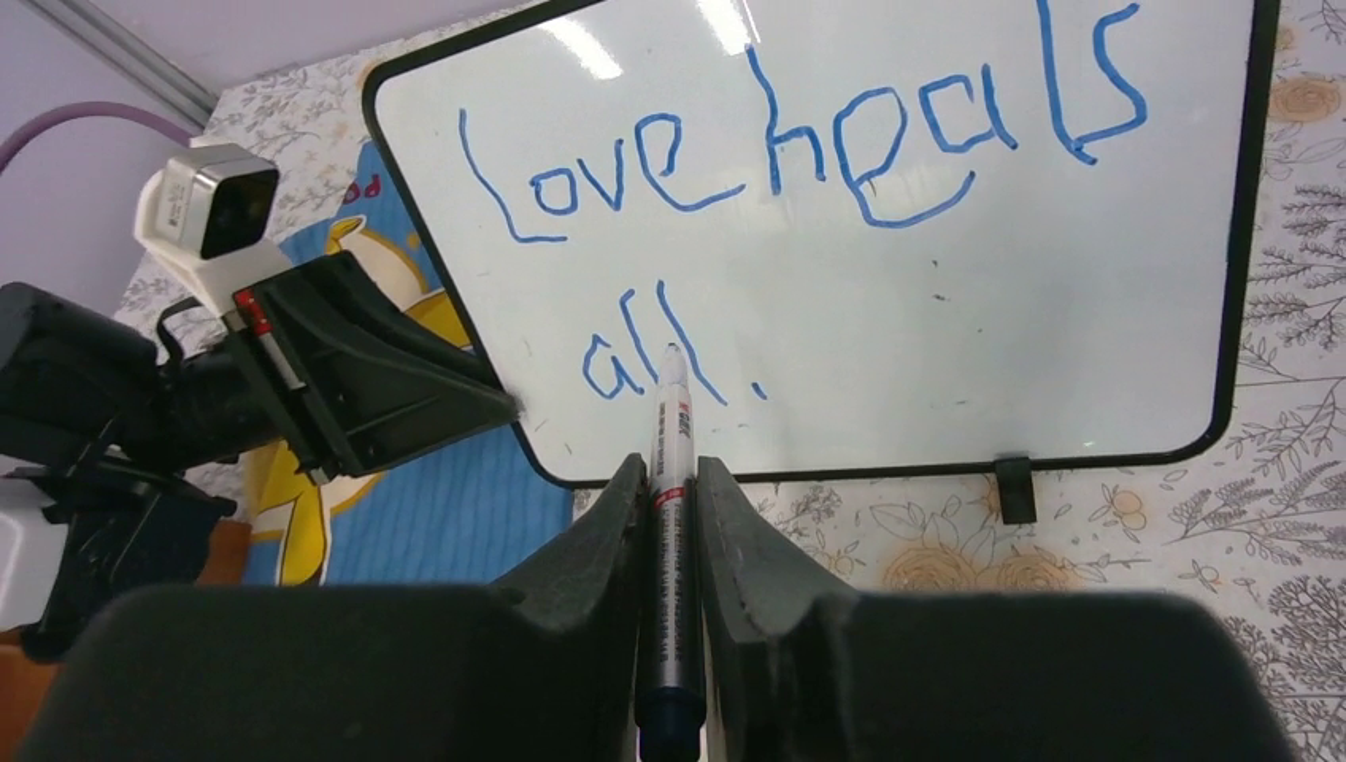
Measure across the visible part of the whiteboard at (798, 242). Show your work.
Real span: about 30.0 cm
Edge pixels: (429, 242), (1248, 242)
Apparent span = 1248 - 429 = 819 px
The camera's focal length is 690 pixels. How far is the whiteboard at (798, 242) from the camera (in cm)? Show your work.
Distance = focal length * real span / apparent span = 690 * 30.0 / 819 = 25.3 cm
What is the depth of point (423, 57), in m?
0.256
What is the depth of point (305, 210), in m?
0.596
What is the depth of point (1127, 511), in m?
0.282
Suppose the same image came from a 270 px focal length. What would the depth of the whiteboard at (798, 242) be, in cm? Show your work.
Distance = focal length * real span / apparent span = 270 * 30.0 / 819 = 9.9 cm
